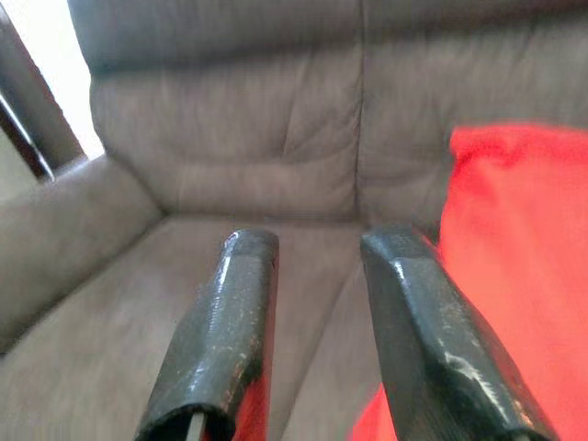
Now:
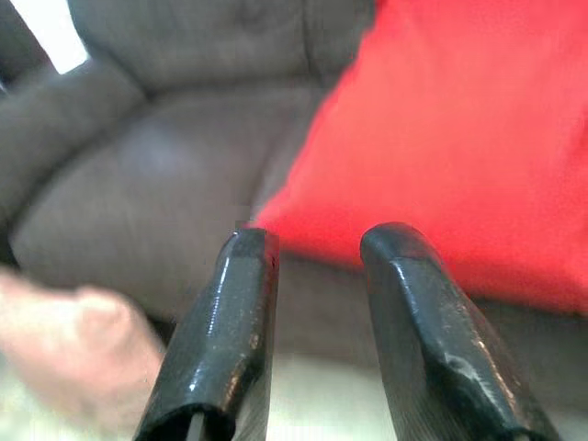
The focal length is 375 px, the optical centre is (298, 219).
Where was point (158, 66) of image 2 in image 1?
[177, 181]
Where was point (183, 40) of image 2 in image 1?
[209, 158]
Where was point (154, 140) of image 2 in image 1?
[159, 290]
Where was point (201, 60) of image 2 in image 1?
[228, 182]
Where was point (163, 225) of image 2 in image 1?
out of view
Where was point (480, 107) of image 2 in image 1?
out of view
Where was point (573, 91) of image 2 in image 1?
out of view
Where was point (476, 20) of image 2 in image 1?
out of view
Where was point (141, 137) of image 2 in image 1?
[143, 280]
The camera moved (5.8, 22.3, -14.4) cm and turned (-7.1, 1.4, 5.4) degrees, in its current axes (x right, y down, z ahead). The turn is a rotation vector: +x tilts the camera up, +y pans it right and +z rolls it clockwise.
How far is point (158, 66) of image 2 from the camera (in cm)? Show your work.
Match in image 1: (177, 181)
Lens distortion: small
With the camera's turn undone = (177, 181) rotated by (7.1, -1.4, -5.4) degrees = (159, 145)
Parallax in y = 145 - 66 = 79 px
Pixels from centre = 145 - 219 = -74 px
Depth = (focal length · move down - pixels from centre · move ahead) / parallax = (375 · 22.3 - (-74) · (-14.4)) / 79 = (8362.5 - 1065.6) / 79 = 7296.9 / 79 = 92.4 cm
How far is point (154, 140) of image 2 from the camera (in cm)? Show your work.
Match in image 1: (159, 290)
Lens distortion: small
With the camera's turn undone = (159, 290) rotated by (7.1, -1.4, -5.4) degrees = (156, 256)
Parallax in y = 256 - 140 = 116 px
Pixels from centre = 256 - 219 = 37 px
Depth = (focal length · move down - pixels from centre · move ahead) / parallax = (375 · 22.3 - 37 · (-14.4)) / 116 = (8362.5 - (-532.8)) / 116 = 8895.3 / 116 = 76.7 cm
